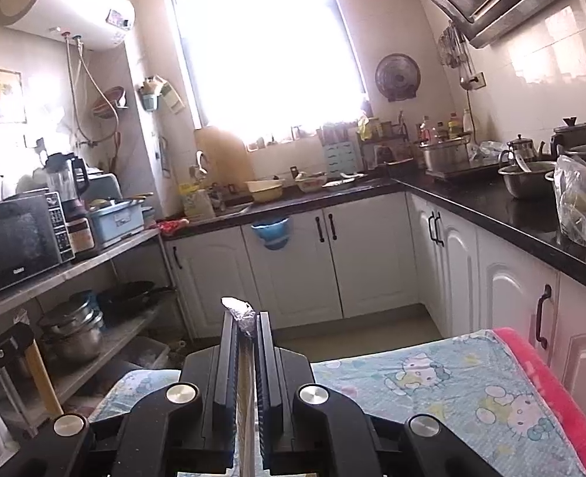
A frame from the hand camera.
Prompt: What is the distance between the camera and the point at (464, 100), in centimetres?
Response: Looks like 180.7cm.

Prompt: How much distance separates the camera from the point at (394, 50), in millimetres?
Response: 1985mm.

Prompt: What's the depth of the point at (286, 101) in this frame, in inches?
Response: Its depth is about 87.7in.

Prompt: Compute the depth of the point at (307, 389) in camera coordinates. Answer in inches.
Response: The point at (307, 389) sits about 3.1in away.

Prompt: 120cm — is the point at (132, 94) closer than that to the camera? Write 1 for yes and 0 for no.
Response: 0

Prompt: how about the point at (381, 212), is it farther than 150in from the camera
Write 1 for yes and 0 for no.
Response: 0

